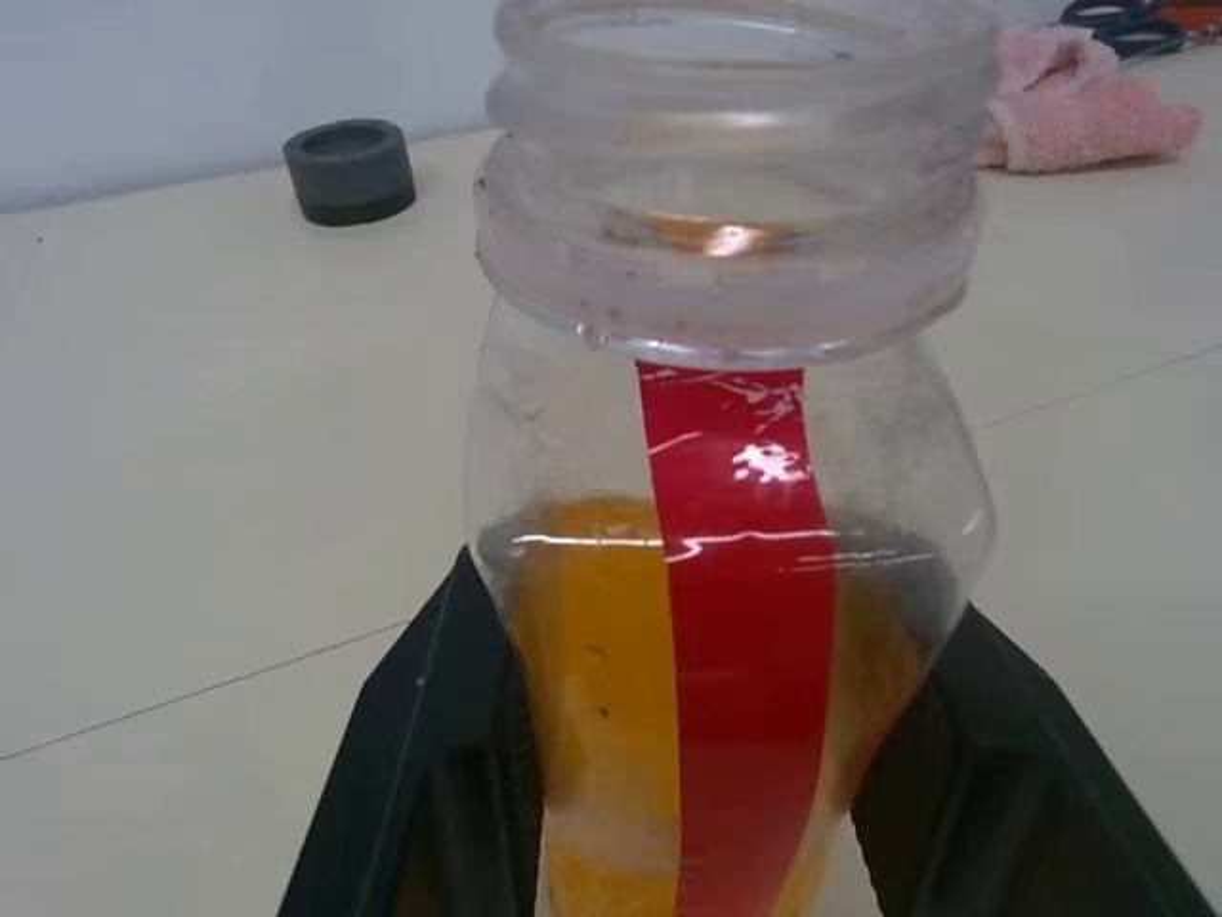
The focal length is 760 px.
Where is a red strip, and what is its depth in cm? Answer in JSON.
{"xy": [743, 633], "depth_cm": 5.9}
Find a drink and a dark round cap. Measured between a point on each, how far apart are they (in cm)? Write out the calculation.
Drink: pixel (594, 709), depth ≈ 6.4 cm
Dark round cap: pixel (354, 170), depth ≈ 37.9 cm
Offset across the image ≈ 21.2 cm
Depth offset = 37.9 − 6.4 = 31.5 cm
Total distance = √(offset across the image² + depth offset²) = √(21.2² + 31.5²) = 38.0 cm
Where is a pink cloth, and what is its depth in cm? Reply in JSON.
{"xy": [1079, 100], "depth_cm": 40.0}
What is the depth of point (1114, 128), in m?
0.390
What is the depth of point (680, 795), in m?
0.065
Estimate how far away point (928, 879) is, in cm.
6.7
